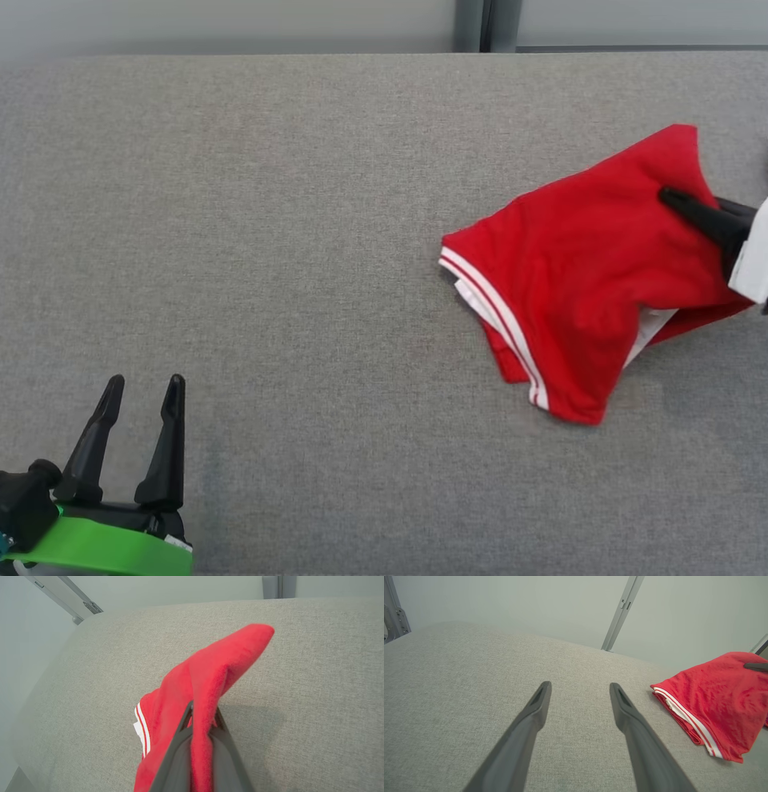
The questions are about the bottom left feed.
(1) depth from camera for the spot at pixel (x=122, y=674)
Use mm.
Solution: 341
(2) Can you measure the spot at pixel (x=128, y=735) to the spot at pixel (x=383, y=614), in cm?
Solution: 39.0
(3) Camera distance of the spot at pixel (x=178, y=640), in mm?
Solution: 323
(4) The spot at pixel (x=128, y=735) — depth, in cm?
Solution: 26.8
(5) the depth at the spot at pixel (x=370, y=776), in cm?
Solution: 14.5
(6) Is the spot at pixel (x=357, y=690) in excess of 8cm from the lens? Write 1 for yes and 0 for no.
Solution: 1
